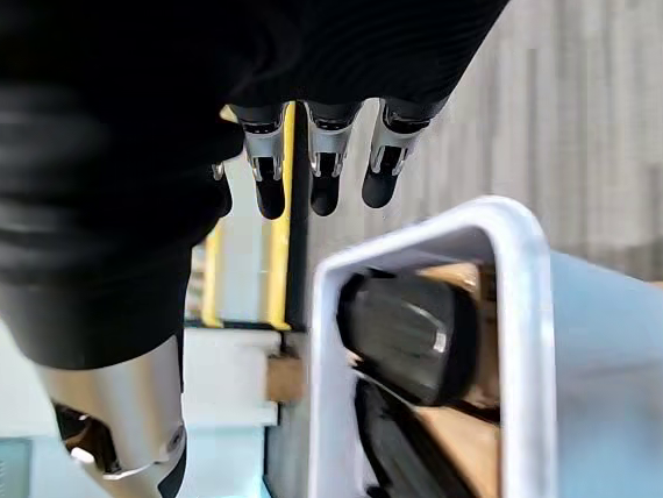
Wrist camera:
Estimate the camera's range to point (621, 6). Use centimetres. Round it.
Approx. 69 cm
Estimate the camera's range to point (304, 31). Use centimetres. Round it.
Approx. 7 cm
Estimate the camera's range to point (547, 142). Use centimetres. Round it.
Approx. 80 cm
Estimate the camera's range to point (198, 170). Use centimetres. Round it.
Approx. 6 cm
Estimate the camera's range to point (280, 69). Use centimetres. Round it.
Approx. 7 cm
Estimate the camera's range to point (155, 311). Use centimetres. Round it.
Approx. 7 cm
